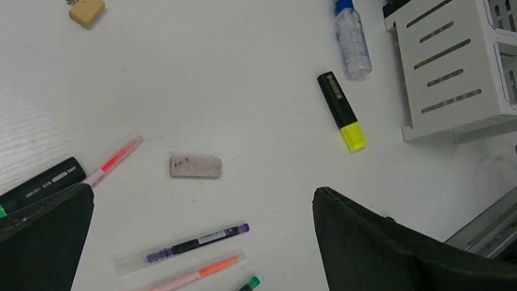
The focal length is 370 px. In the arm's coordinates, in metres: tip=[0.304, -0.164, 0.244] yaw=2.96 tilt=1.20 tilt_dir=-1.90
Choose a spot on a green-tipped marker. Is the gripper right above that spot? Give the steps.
Green-tipped marker: at (21, 195)
Where the gripper would land: (125, 229)
Gap right in the picture ~ -0.093 m
Gap up in the picture ~ 0.025 m
Picture right, in the arm's axes = (cos(yaw), sin(yaw)) = (cos(2.96), sin(2.96)) = (-0.984, 0.181)
Picture up, in the arm's axes = (-sin(yaw), cos(yaw)) = (-0.181, -0.984)
Move = gap right * picture right + gap up * picture up = -0.093 * (-0.984, 0.181) + 0.025 * (-0.181, -0.984) = (0.087, -0.041) m
Target = tip + move = (0.304, -0.164) + (0.087, -0.041) = (0.391, -0.205) m
Distance to move = sqrt(0.087**2 + (-0.041)**2) = 0.096 m
Lined up (within 0.02 m)? 0.096 >= 0.02, so no
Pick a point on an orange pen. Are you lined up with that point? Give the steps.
Orange pen: at (176, 283)
Where the gripper would land: (125, 229)
Gap right in the picture ~ 0.051 m
Gap up in the picture ~ -0.050 m
Picture right, in the arm's axes = (cos(yaw), sin(yaw)) = (cos(2.96), sin(2.96)) = (-0.984, 0.181)
Picture up, in the arm's axes = (-sin(yaw), cos(yaw)) = (-0.181, -0.984)
Move = gap right * picture right + gap up * picture up = 0.051 * (-0.984, 0.181) + (-0.050) * (-0.181, -0.984) = (-0.041, 0.058) m
Target = tip + move = (0.304, -0.164) + (-0.041, 0.058) = (0.263, -0.106) m
Distance to move = sqrt((-0.041)**2 + 0.058**2) = 0.071 m
Lined up (within 0.02 m)? 0.071 >= 0.02, so no
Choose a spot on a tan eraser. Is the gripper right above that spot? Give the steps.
Tan eraser: at (88, 8)
Where the gripper would land: (125, 229)
Gap right in the picture ~ -0.058 m
Gap up in the picture ~ 0.218 m
Picture right, in the arm's axes = (cos(yaw), sin(yaw)) = (cos(2.96), sin(2.96)) = (-0.984, 0.181)
Picture up, in the arm's axes = (-sin(yaw), cos(yaw)) = (-0.181, -0.984)
Move = gap right * picture right + gap up * picture up = -0.058 * (-0.984, 0.181) + 0.218 * (-0.181, -0.984) = (0.018, -0.225) m
Target = tip + move = (0.304, -0.164) + (0.018, -0.225) = (0.322, -0.389) m
Distance to move = sqrt(0.018**2 + (-0.225)**2) = 0.226 m
Lined up (within 0.02 m)? 0.226 >= 0.02, so no
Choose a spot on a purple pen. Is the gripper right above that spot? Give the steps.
Purple pen: at (197, 242)
Where the gripper would land: (125, 229)
Gap right in the picture ~ 0.070 m
Gap up in the picture ~ -0.012 m
Picture right, in the arm's axes = (cos(yaw), sin(yaw)) = (cos(2.96), sin(2.96)) = (-0.984, 0.181)
Picture up, in the arm's axes = (-sin(yaw), cos(yaw)) = (-0.181, -0.984)
Move = gap right * picture right + gap up * picture up = 0.070 * (-0.984, 0.181) + (-0.012) * (-0.181, -0.984) = (-0.067, 0.024) m
Target = tip + move = (0.304, -0.164) + (-0.067, 0.024) = (0.237, -0.140) m
Distance to move = sqrt((-0.067)**2 + 0.024**2) = 0.071 m
Lined up (within 0.02 m)? 0.071 >= 0.02, so no
